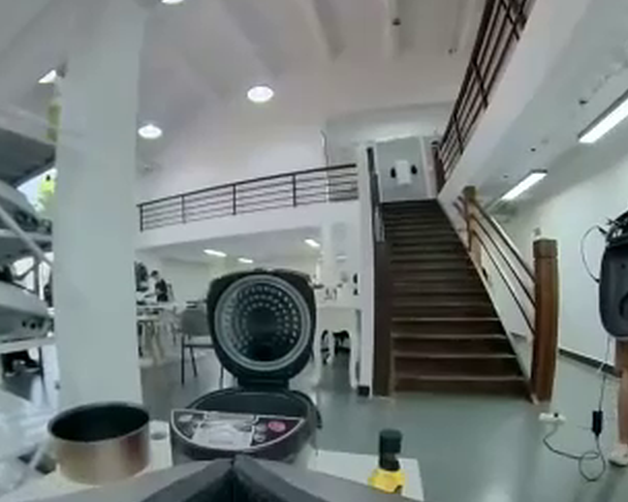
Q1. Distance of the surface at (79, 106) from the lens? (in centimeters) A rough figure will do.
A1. 96 cm

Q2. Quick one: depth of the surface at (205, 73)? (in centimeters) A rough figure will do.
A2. 548 cm

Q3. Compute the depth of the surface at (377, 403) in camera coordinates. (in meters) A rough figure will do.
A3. 2.40 m

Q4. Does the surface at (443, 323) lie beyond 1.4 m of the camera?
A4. yep

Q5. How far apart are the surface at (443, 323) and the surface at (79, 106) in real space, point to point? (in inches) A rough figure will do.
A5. 135 in

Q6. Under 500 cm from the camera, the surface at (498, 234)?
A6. yep

